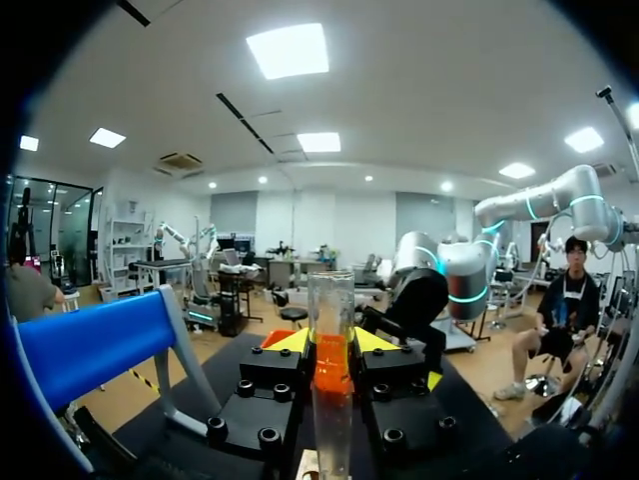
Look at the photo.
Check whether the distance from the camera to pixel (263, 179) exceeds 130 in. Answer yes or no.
yes
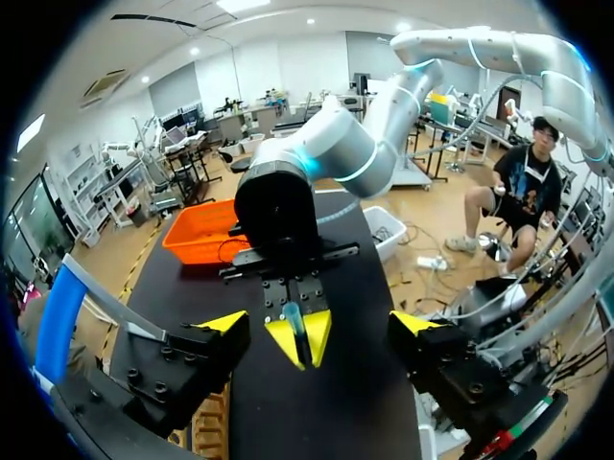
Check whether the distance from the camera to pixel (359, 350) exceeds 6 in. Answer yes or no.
yes
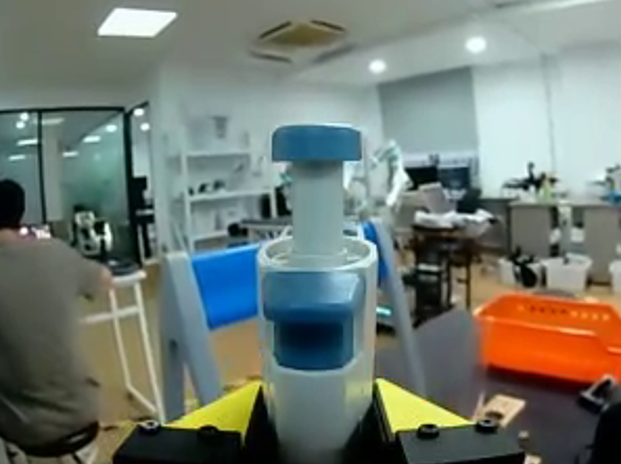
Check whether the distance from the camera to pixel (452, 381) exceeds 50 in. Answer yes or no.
no
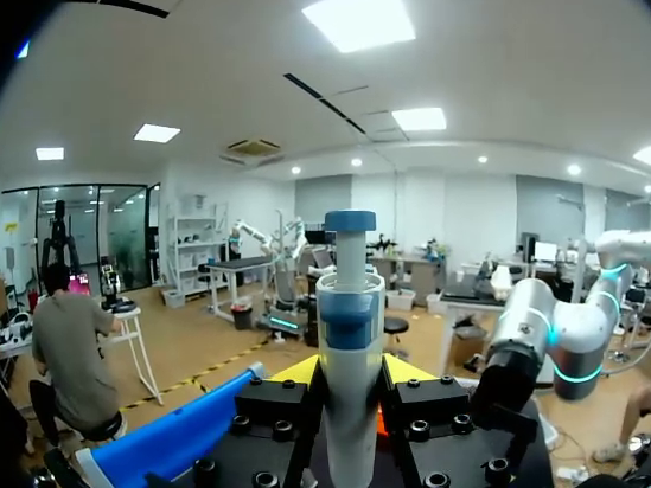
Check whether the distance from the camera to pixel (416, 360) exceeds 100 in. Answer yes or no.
no
